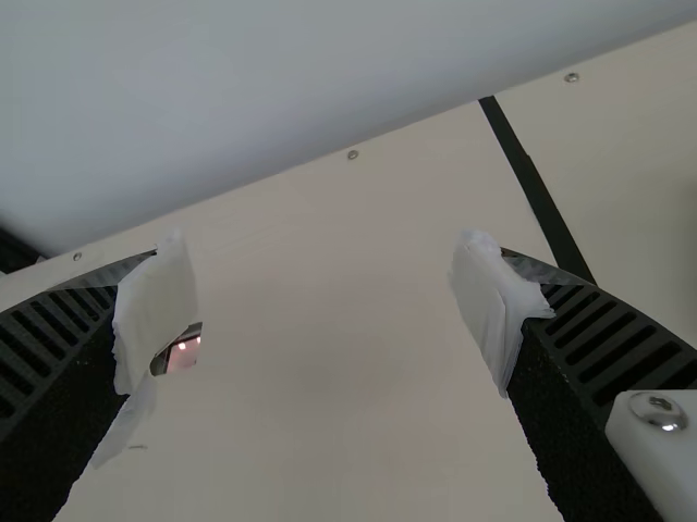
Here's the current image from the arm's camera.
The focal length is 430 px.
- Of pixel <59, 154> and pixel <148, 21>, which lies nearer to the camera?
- pixel <148, 21>
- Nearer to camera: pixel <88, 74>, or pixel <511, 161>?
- pixel <511, 161>
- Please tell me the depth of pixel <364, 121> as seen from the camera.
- roughly 55.3 cm
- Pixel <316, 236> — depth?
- roughly 46.3 cm
